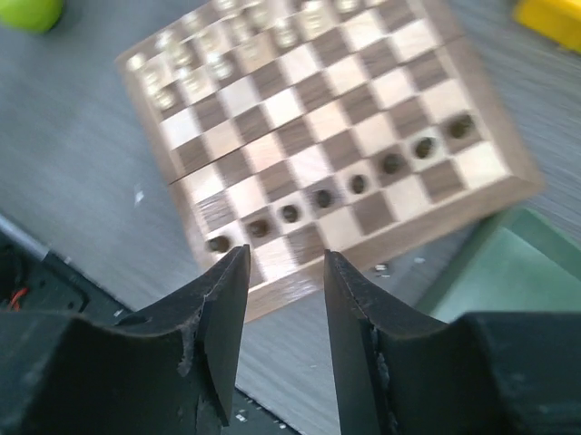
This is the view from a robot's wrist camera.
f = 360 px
<question>How far does point column 225, row 381 lie from the point of view of this shot (inches)? Just the number.</question>
<answer>4.0</answer>
<question>For the log: distance between point column 538, row 148 and point column 310, row 130 (inches)? Just the number.</question>
<answer>7.6</answer>
<question>distance from camera to point column 538, row 148 (inches)? Just the number.</question>
<answer>11.8</answer>
<question>For this image, determine the depth of point column 88, row 91. I need it in inches. Just the number.</question>
<answer>14.8</answer>
<question>Please identify which of point column 224, row 338 and point column 311, row 108 is nearest the camera.</question>
<answer>point column 224, row 338</answer>
